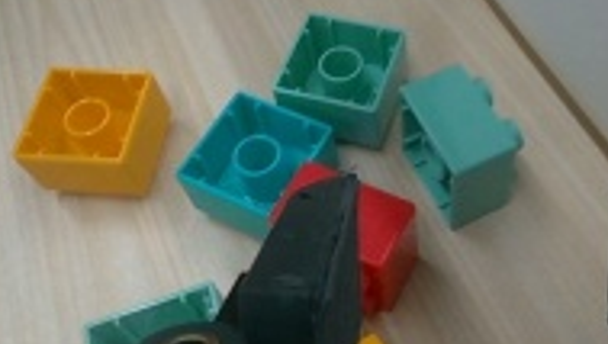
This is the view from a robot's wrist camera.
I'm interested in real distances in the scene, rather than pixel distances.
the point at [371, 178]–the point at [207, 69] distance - 7.2 centimetres
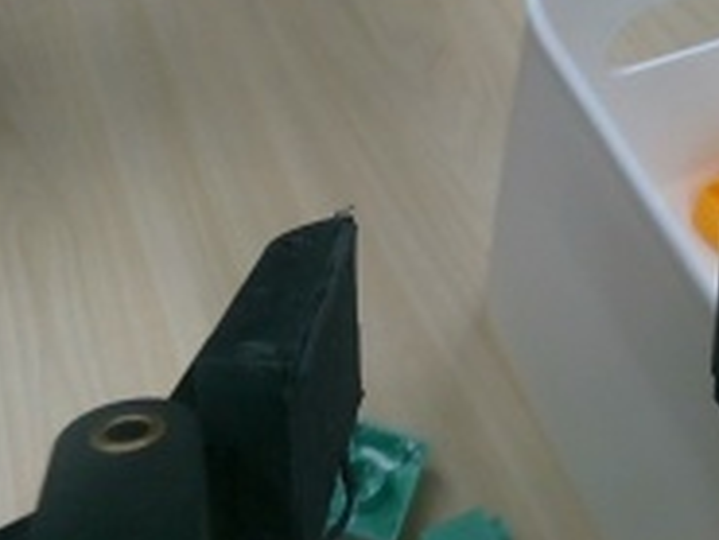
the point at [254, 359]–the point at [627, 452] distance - 15.3 centimetres
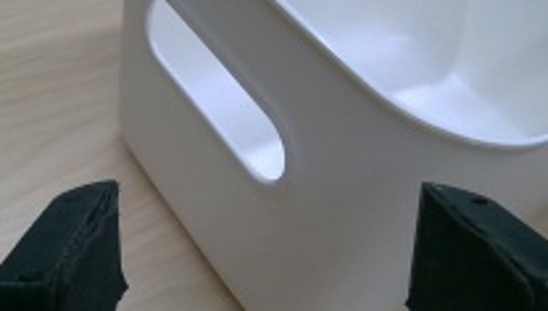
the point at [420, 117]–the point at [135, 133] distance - 16.4 centimetres
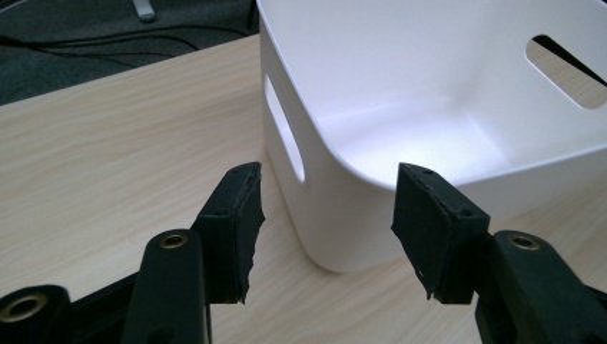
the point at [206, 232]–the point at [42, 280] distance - 23.5 centimetres
